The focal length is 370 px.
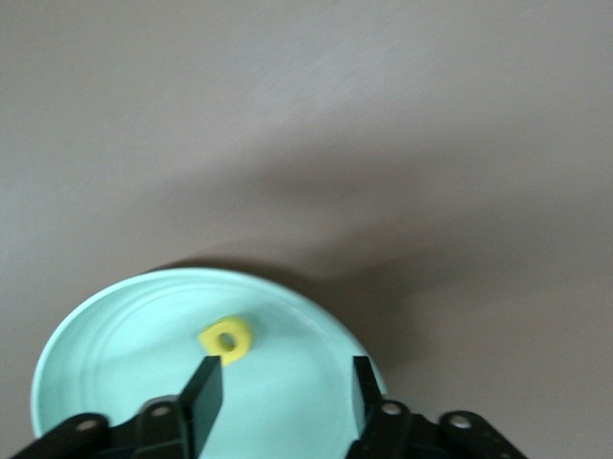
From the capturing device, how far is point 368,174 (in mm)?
189

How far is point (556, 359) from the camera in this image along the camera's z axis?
0.695 feet

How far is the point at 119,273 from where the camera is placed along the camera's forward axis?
0.209m

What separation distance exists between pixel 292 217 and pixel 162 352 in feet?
0.355

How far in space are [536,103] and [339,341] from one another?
15.1 cm

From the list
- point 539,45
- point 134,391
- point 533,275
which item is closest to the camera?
point 539,45

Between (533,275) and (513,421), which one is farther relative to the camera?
(513,421)

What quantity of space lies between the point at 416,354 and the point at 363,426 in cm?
10.3

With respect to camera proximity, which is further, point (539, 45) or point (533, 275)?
point (533, 275)

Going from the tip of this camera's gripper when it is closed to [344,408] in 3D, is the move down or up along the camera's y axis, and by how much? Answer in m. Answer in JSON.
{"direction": "down", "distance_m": 0.038}

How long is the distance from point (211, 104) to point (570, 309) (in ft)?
0.726

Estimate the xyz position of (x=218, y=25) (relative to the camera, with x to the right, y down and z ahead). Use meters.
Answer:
(-0.043, -0.098, 0.174)

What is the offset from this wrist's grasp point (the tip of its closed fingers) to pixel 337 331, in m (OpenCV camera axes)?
(0.024, -0.014, 0.020)

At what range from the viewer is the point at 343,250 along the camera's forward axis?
199mm

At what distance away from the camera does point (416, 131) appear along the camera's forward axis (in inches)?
7.18

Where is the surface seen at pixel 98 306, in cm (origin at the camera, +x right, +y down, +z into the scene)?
(-10.9, 3.8, 19.0)

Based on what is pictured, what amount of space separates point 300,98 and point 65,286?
17.0 cm

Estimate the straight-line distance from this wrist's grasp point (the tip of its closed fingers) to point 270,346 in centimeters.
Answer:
4.3

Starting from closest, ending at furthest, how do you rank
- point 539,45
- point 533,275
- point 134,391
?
point 539,45
point 533,275
point 134,391

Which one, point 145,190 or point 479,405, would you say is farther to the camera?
point 479,405

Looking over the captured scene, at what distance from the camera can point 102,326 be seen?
0.201 metres

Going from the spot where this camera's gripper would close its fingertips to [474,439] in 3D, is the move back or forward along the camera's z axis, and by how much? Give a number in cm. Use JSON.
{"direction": "back", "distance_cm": 6.7}

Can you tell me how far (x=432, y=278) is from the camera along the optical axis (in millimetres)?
202

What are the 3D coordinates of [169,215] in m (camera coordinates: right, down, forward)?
(-0.075, -0.010, 0.198)

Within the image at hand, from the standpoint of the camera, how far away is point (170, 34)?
0.175 metres

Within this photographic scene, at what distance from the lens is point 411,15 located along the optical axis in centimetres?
16.9

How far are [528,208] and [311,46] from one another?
0.136 metres
